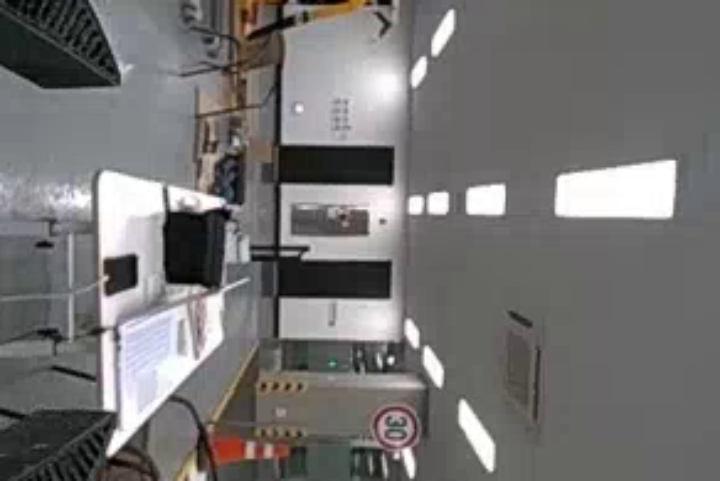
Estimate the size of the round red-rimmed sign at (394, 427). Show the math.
Real span ≈ 46.7 cm
Edge pixels: (373, 427), (420, 427)
Span in pixels = 420 − 373 = 47 px
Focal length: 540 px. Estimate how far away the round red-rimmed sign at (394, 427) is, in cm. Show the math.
Depth = focal length × real span / span in pixels = 540 × 46.7 / 47 = 536.6 cm
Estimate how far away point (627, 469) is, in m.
2.74
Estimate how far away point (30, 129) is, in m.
2.06
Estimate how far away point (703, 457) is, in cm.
220.0
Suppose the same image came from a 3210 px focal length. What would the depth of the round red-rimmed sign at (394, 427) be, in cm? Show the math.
Depth = focal length × real span / span in pixels = 3210 × 46.7 / 47 = 3189.5 cm
